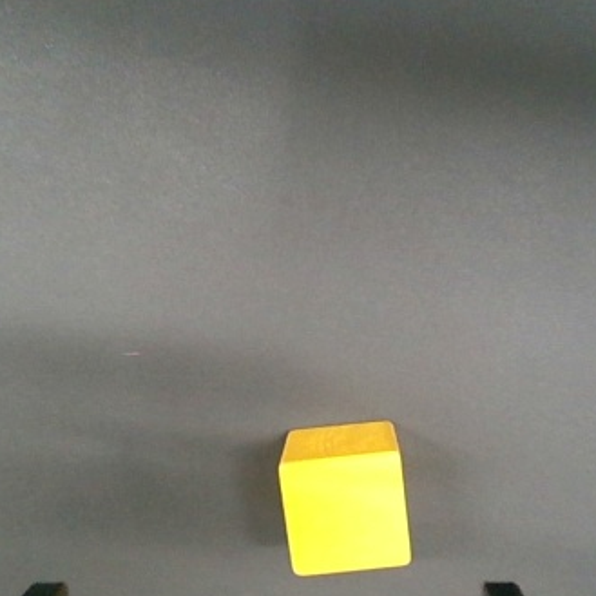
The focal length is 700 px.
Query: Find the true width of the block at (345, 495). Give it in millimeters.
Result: roughly 50 mm
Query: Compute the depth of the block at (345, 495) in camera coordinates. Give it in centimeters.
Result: roughly 28.5 cm
